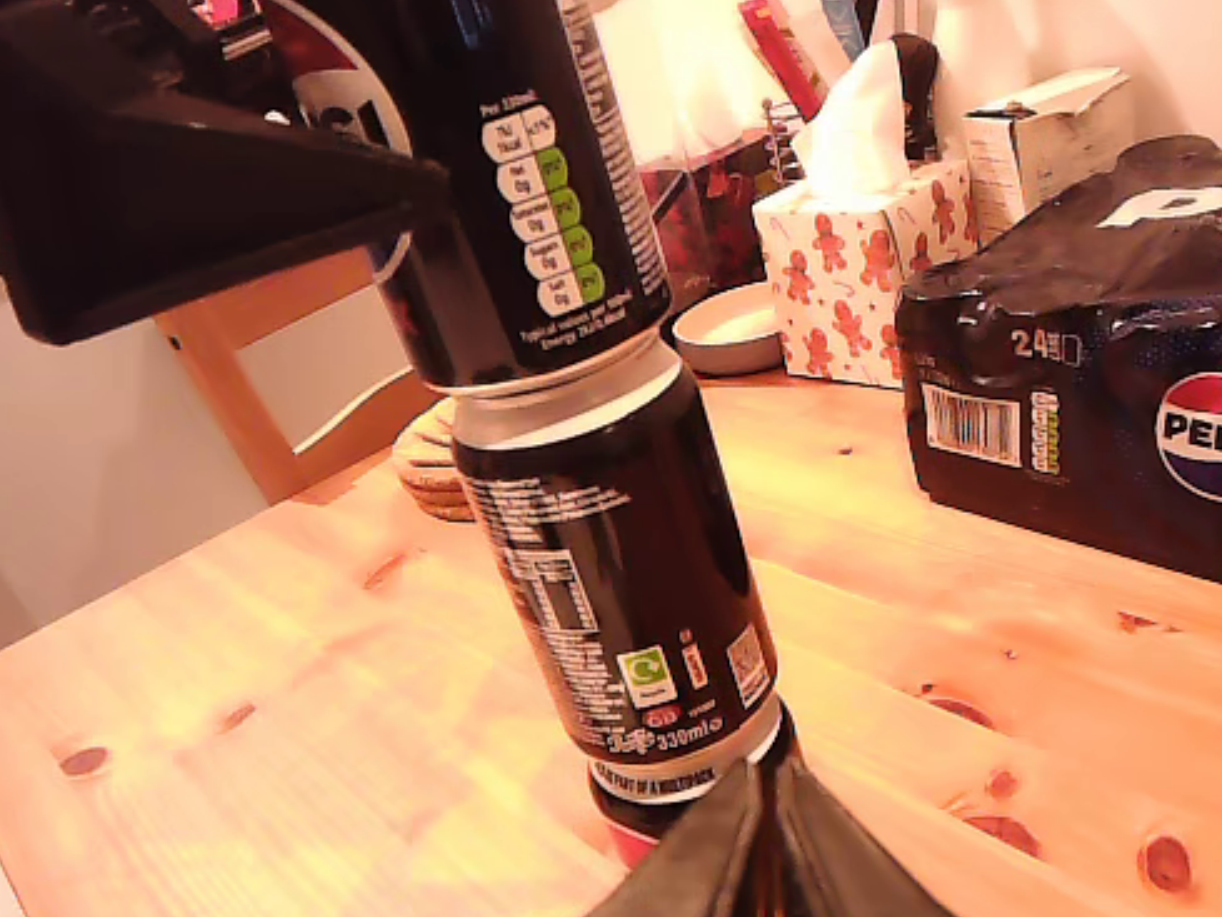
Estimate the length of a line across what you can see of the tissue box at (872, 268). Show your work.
Physical size ≈ 12.2 cm
Edges: (862, 199), (891, 386)
Apparent size = √((891 - 862)² + (386 - 199)²) = 189 px
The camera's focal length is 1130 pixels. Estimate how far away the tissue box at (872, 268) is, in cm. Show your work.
Depth = focal length × physical size / apparent size = 1130 × 12.2 / 189 = 72.9 cm
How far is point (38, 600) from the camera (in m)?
1.588
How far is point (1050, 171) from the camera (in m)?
0.700
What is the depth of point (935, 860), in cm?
40.8
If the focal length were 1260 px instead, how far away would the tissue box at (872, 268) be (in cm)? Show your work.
Depth = focal length × physical size / apparent size = 1260 × 12.2 / 189 = 81.3 cm
